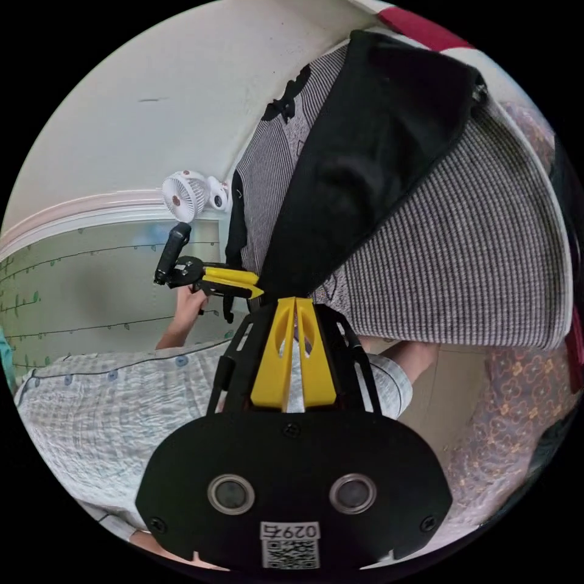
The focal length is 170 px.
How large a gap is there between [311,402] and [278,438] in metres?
0.020

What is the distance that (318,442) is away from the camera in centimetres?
4.0

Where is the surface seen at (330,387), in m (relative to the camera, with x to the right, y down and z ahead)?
(0.015, 0.036, 0.062)

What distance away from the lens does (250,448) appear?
39mm

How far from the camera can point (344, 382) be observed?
0.209 ft

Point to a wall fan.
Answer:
(182, 194)

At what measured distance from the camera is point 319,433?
0.043 meters

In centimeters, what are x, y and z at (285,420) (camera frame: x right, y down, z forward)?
(-0.2, 3.9, 4.7)

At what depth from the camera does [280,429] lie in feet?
0.144

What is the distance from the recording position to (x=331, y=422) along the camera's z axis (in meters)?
0.045

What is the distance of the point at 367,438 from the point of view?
3.9cm

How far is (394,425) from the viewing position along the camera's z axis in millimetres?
41
